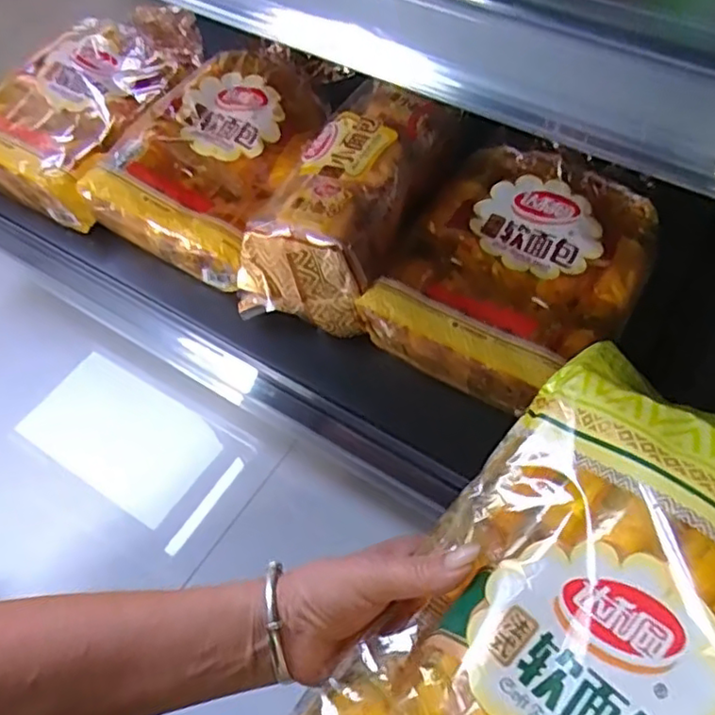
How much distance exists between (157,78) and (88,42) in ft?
0.263

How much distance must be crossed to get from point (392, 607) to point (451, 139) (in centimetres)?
40.9

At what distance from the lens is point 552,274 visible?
1.659 ft

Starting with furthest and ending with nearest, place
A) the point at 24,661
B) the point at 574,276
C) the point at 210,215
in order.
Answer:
the point at 210,215
the point at 574,276
the point at 24,661

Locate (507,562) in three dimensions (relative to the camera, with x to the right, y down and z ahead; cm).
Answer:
(7.5, 10.3, 32.3)

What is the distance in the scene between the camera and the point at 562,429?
34.8cm

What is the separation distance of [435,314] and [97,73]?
438 millimetres

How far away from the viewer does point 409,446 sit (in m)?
0.533

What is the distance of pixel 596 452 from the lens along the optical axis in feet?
1.085

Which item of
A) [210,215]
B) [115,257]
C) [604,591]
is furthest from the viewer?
[115,257]

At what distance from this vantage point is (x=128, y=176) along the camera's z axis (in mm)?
575

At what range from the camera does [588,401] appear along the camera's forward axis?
0.347 m

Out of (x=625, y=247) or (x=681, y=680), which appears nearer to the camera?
(x=681, y=680)

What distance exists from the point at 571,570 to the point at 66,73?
656 mm

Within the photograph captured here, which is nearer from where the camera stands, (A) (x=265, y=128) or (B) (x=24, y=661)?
(B) (x=24, y=661)

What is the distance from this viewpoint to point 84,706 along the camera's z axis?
0.332 m

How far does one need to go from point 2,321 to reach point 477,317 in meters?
0.524

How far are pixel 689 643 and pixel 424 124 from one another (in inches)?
17.33

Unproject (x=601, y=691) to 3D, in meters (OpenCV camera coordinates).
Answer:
(0.102, 0.140, 0.269)

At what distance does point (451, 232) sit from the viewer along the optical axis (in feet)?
1.763

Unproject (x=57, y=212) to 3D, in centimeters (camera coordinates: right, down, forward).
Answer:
(-28.9, -13.9, 61.9)

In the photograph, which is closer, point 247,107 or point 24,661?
point 24,661

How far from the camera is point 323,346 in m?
0.576
